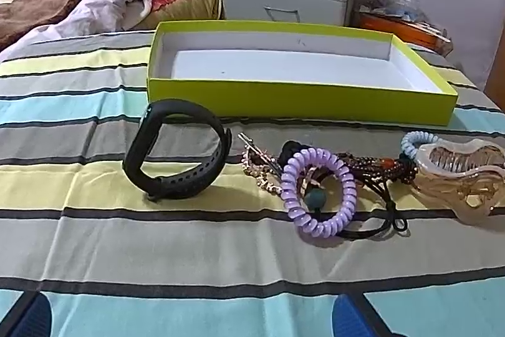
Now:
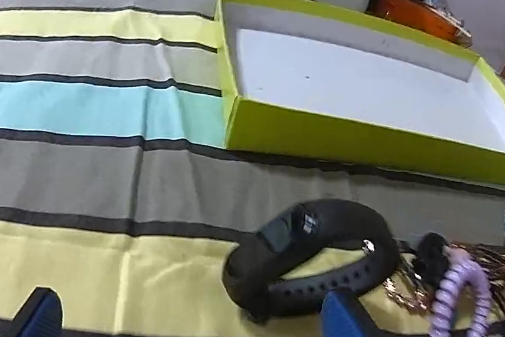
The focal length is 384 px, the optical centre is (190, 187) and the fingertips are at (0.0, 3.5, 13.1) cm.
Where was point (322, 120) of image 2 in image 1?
[221, 84]
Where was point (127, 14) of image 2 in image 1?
[99, 52]
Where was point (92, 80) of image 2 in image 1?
[70, 92]
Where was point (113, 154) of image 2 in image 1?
[78, 127]
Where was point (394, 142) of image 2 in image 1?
[280, 93]
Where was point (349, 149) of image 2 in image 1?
[244, 106]
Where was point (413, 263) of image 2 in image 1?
[281, 164]
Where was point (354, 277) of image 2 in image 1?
[207, 165]
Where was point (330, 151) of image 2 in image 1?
[229, 110]
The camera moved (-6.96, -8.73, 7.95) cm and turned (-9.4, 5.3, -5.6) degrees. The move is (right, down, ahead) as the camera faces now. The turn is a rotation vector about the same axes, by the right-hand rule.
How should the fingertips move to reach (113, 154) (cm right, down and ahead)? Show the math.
In image 1: (78, 127)
Lens distortion: small
Without the rotation = (78, 127) rotated by (9.4, -5.3, 5.6) degrees = (43, 44)
Shift in y = 44 - 154 = -110 px
Pixels from centre = 44 - 187 = -143 px
Depth = (focal length * move down - pixels from centre * move ahead) / shift = (384 * (-8.73) - (-143) * 7.95) / (-110) = (-3352.32 - (-1136.85)) / (-110) = -2215.47 / (-110) = 20.1 cm
Right of the camera = (x - centre x) * depth / focal length = (113 - 190) * 20.1 / 384 = -4.0 cm
Down from the camera = (y - centre y) * depth / focal length = (154 - 187) * 20.1 / 384 = -1.7 cm
From the fingertips = (right, down, depth) - fingertips = (-4.0, -1.7, 20.1) - (0.0, 3.5, 13.1) = (-4.0, -5.2, 7.0) cm
Would the fingertips close on that exact spot? no
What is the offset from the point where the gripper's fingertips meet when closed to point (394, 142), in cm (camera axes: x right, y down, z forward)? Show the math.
In image 1: (280, 93)
Lens distortion: too large to triangulate
Estimated depth ~ 19.4 cm
Right of the camera ~ 11.6 cm
Down from the camera ~ -2.6 cm
From the fingertips = (right, down, depth) - fingertips = (11.6, -2.6, 19.4) - (0.0, 3.5, 13.1) = (11.6, -6.1, 6.3) cm
Would the fingertips close on that exact spot? no
